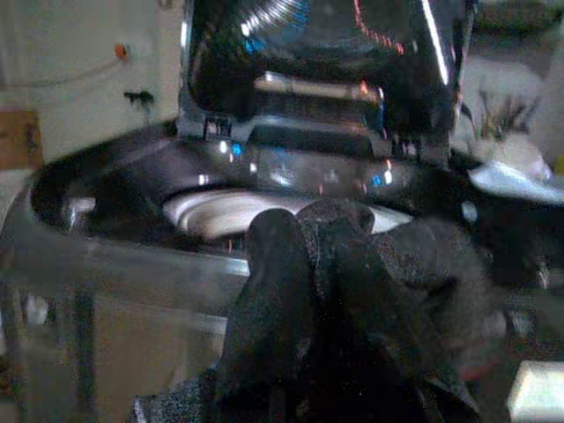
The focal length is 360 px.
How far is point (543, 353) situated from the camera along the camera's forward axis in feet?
0.77

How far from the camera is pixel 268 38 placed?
0.56 metres

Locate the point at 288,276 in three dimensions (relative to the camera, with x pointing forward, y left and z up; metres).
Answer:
(0.068, -0.001, -0.013)

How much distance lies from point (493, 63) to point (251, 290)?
1.22 meters

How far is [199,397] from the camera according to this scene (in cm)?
6.5

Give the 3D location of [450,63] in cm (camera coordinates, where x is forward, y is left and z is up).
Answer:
(55.8, -26.5, 22.6)

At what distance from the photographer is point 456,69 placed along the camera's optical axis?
0.56 meters

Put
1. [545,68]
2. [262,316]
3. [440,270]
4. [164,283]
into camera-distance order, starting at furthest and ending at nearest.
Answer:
[545,68] → [164,283] → [440,270] → [262,316]

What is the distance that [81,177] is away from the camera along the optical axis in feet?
1.12

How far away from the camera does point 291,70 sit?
1.896 ft

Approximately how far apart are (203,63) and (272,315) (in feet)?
1.90

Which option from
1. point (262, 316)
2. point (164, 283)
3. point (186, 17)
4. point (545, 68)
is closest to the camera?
point (262, 316)

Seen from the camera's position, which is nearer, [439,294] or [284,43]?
[439,294]

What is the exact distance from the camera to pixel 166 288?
0.24 metres

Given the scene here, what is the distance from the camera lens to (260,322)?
2.43 inches

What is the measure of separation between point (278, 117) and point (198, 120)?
0.435 feet

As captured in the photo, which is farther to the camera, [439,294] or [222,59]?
[222,59]

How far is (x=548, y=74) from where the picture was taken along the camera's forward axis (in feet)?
3.37

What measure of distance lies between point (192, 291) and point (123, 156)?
0.880 ft

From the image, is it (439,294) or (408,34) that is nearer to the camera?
(439,294)

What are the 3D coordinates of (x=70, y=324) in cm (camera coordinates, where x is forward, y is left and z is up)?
(26.1, 15.5, -8.7)

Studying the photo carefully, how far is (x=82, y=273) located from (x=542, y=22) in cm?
123.4
